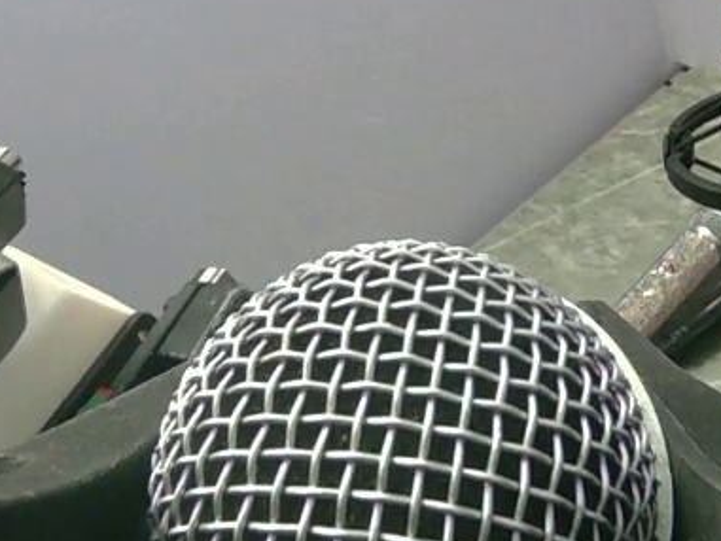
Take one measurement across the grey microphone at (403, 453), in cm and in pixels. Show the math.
True size ~ 5.1 cm
Endpoints: (154, 452), (665, 456)
Apparent size = sqrt((665 - 154)**2 + (456 - 452)**2) = 511 px
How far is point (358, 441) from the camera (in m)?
0.071
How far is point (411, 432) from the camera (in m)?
0.072
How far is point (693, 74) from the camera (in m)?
0.953
